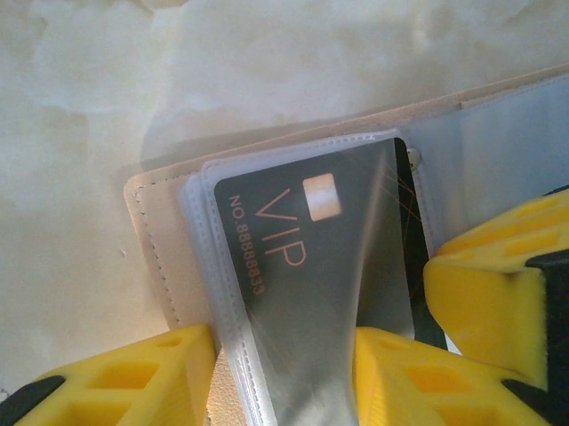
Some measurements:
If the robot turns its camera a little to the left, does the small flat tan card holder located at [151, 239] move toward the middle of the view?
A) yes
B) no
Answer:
A) yes
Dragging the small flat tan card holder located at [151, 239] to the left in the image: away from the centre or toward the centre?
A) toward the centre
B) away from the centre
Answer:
B) away from the centre
